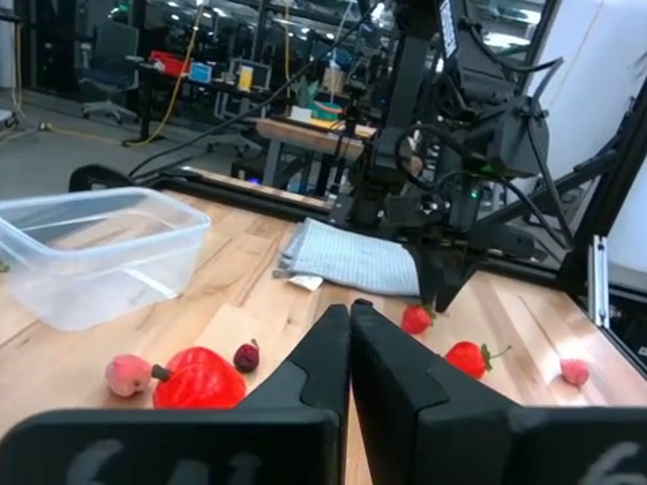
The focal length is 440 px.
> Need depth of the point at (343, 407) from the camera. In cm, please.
6 centimeters
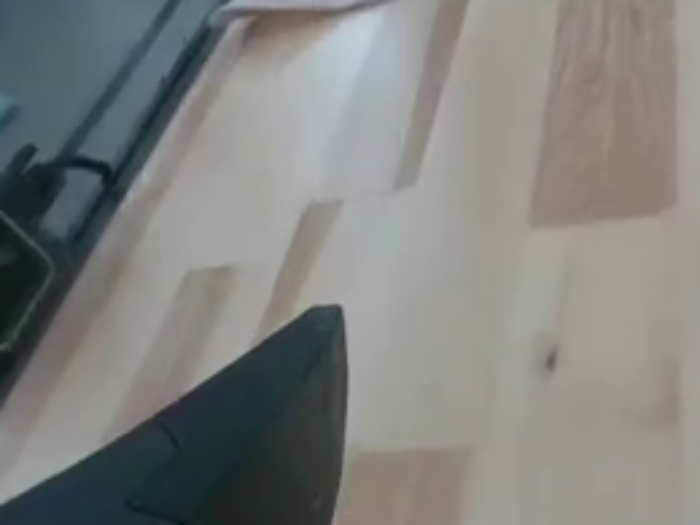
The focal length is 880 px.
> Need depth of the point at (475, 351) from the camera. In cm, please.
24 centimeters
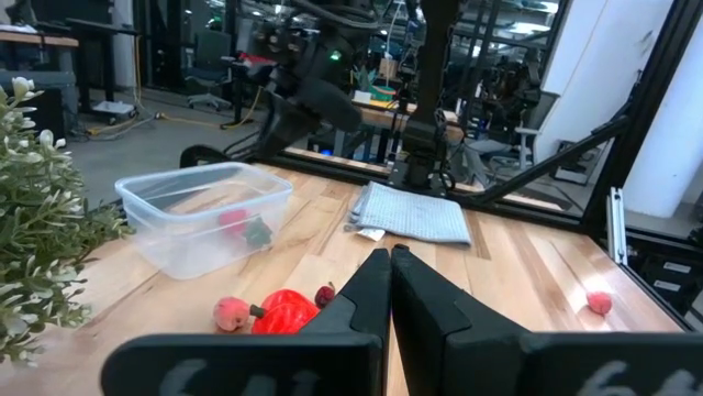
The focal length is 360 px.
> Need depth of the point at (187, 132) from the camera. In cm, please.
409 centimeters
